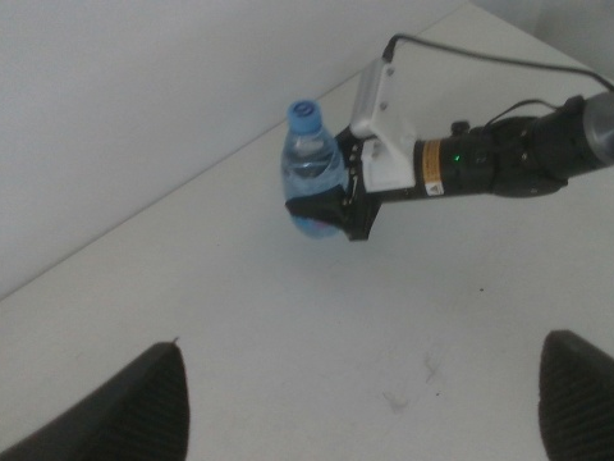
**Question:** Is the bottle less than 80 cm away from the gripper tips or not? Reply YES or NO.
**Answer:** YES

